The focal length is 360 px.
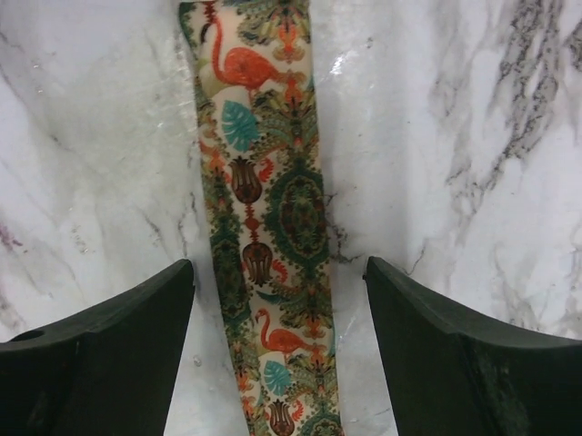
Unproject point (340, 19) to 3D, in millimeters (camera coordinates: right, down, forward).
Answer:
(17, -73, 129)

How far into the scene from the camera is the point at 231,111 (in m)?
0.112

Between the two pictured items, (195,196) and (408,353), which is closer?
(408,353)

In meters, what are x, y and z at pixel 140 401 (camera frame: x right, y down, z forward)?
(-0.042, 0.050, 0.097)

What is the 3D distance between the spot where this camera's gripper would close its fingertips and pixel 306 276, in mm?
13

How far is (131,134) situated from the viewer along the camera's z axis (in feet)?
0.468

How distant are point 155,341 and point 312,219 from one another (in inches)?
2.67

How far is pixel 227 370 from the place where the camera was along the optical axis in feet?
0.550

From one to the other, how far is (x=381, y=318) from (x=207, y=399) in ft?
0.334

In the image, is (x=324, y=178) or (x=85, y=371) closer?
(x=85, y=371)

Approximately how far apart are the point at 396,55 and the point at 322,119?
0.117 ft

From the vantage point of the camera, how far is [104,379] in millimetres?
79

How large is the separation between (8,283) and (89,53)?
0.110 meters

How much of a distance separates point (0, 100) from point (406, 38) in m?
0.161

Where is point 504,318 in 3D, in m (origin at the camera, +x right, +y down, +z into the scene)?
(0.092, 0.043, 0.155)

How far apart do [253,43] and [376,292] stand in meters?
0.094

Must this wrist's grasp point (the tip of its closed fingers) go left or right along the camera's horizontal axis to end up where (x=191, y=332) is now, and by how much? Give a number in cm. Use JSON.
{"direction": "left", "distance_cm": 4.1}

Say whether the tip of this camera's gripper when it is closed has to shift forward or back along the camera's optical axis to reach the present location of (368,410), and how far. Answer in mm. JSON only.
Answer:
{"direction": "forward", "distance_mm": 21}

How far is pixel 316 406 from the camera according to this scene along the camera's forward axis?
15.7cm

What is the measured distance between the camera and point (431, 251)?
149 millimetres

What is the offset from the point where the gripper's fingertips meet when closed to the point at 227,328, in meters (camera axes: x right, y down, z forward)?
(-0.023, 0.028, 0.006)

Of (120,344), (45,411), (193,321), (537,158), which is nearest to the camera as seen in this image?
(45,411)

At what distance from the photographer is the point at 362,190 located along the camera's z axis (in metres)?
0.144

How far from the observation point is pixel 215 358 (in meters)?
0.166

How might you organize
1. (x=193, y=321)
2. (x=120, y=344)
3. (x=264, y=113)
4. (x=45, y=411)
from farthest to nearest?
(x=193, y=321) > (x=264, y=113) > (x=120, y=344) > (x=45, y=411)

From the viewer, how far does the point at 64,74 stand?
13.8 centimetres

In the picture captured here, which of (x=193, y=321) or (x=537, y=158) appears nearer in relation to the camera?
(x=537, y=158)
